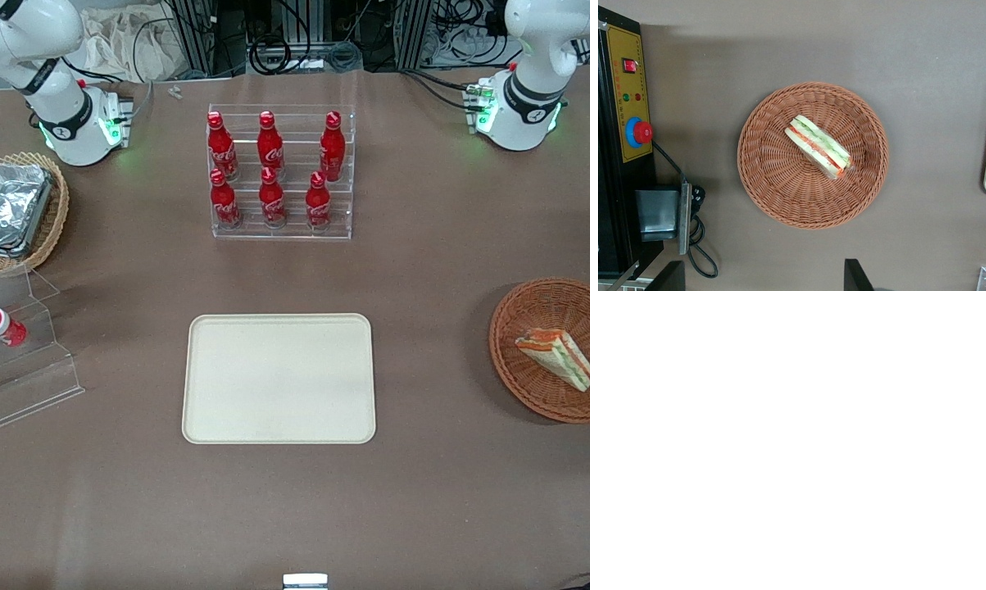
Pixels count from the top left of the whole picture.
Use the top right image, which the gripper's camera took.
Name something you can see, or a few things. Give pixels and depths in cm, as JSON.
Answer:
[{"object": "round reddish-brown basket", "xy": [766, 186], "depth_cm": 58.0}, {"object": "sandwich", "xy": [818, 147], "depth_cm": 48.7}]

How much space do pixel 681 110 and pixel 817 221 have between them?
1.187ft

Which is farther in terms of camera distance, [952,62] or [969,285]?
[969,285]

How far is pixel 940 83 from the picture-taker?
0.55 metres

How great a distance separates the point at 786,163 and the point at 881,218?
0.25 m

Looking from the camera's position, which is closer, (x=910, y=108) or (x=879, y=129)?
(x=879, y=129)

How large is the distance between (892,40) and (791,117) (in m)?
0.25

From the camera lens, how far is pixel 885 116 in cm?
56.6

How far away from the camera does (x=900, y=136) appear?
1.877 ft

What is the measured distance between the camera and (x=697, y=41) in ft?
1.84

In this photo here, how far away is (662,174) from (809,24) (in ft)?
1.45

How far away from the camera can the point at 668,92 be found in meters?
0.58

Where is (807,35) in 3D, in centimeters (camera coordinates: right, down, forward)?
(3.0, -21.4, 54.7)

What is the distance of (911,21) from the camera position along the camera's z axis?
531 mm

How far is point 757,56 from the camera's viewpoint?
0.56 m

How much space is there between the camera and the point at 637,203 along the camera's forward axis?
53.6 centimetres

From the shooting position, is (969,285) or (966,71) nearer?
(966,71)

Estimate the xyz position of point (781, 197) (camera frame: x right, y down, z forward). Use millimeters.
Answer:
(-22, 109, 587)
